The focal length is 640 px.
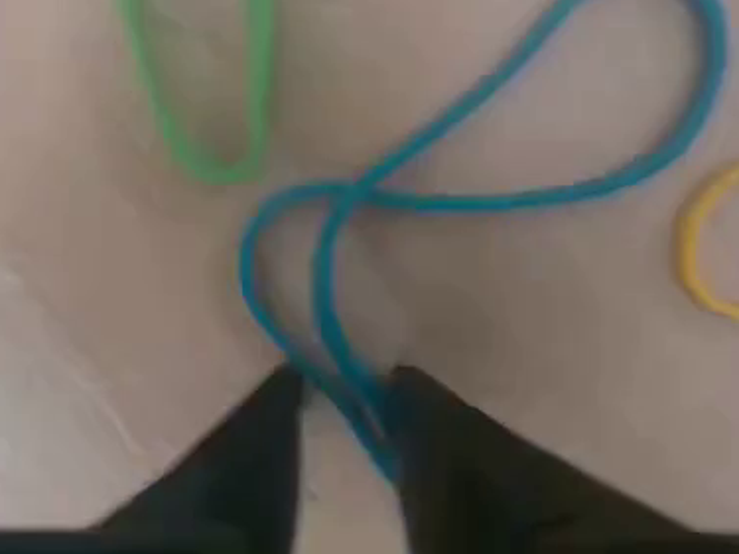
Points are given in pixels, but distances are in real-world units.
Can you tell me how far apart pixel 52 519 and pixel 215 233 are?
5.8 cm

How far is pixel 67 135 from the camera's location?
82mm

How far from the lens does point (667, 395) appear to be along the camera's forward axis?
0.103m

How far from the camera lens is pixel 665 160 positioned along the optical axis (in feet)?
0.297

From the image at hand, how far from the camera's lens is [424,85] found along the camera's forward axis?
0.084 meters

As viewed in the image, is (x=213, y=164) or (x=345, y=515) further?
(x=345, y=515)

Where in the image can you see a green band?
(192, 73)

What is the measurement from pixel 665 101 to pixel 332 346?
0.180ft

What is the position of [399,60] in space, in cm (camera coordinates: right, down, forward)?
(0.3, -2.8, 8.3)

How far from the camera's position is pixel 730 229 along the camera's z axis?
9.5cm

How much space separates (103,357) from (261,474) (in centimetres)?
4.2

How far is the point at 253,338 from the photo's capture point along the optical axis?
0.094 metres

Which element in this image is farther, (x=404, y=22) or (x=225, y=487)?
(x=404, y=22)

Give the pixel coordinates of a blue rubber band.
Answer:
[507,121]

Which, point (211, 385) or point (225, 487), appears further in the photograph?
point (211, 385)

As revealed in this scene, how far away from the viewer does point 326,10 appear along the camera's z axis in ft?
0.263

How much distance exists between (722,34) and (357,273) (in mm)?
55

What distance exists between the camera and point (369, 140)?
86mm

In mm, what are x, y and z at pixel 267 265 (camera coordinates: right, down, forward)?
(-15, -2, 90)
